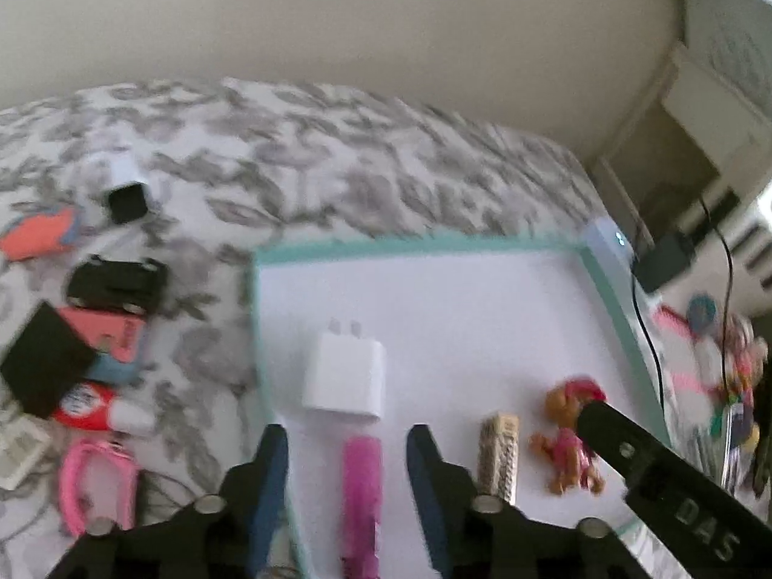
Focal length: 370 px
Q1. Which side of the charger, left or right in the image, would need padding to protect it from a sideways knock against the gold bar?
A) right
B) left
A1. A

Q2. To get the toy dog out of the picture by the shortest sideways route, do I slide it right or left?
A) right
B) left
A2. A

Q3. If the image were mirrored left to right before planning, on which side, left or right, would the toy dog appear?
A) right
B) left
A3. B

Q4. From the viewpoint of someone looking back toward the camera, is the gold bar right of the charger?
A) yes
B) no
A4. B

